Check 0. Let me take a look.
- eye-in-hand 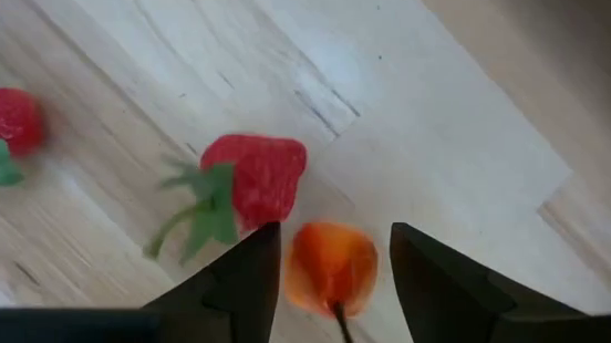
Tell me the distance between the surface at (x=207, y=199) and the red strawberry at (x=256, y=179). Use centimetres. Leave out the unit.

2.3

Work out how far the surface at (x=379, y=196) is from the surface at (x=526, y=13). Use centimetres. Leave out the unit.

8.5

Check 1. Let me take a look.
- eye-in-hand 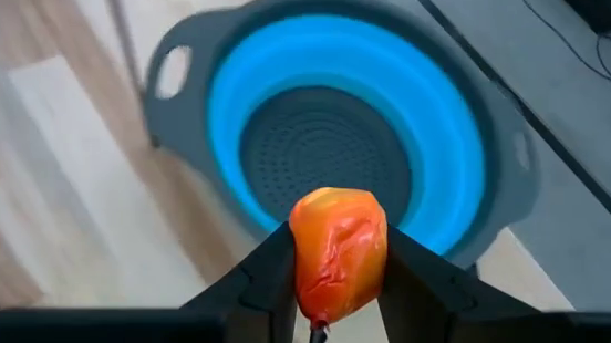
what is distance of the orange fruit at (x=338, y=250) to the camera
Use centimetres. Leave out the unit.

8.7

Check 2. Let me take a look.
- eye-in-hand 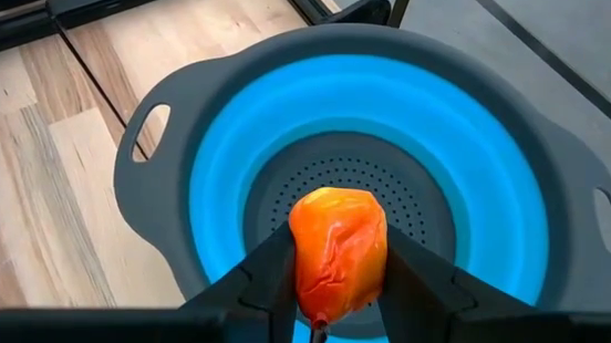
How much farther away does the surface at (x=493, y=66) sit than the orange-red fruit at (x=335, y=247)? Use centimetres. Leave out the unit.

145.1

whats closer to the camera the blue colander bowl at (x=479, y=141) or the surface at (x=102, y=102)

blue colander bowl at (x=479, y=141)

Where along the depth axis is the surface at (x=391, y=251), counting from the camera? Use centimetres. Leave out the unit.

8.6

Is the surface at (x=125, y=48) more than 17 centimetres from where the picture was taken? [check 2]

yes

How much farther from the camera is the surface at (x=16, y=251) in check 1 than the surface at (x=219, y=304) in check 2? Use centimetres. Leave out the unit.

19.3

